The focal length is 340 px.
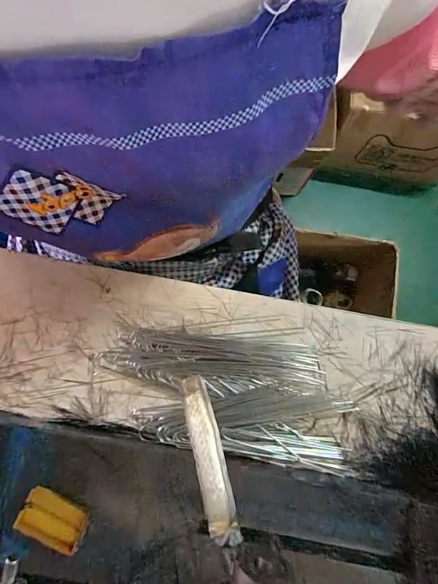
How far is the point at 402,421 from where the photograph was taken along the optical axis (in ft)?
1.196

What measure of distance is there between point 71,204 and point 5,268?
0.196 metres

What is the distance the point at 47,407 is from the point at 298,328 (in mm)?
267

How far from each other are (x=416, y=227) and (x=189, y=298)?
114.7 centimetres

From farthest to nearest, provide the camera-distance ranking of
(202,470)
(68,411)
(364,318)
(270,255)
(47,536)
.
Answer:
(270,255), (364,318), (68,411), (47,536), (202,470)

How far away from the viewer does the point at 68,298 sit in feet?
1.237

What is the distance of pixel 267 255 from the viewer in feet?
1.471

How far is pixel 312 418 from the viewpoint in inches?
14.08

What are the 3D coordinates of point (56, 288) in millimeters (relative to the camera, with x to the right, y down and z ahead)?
(-182, -4, 376)

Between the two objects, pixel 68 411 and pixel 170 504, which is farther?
pixel 68 411

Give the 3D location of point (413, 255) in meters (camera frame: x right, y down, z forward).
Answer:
(0.685, -0.133, 1.233)

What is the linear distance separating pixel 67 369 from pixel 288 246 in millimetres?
310

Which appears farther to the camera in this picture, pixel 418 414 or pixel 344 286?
pixel 344 286

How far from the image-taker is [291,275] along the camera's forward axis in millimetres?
474

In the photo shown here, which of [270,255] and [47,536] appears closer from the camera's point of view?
[47,536]

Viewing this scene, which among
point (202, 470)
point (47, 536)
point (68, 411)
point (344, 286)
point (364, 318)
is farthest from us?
point (344, 286)

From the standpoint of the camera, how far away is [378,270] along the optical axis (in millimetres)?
981

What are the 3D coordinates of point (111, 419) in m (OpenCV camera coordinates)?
(-0.107, 0.125, 0.347)

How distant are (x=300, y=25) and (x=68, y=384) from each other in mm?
350

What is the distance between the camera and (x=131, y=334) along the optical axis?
36.1cm

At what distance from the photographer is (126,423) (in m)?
0.345

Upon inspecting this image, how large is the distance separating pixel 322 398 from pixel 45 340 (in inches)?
11.44

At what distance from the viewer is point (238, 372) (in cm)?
35.8
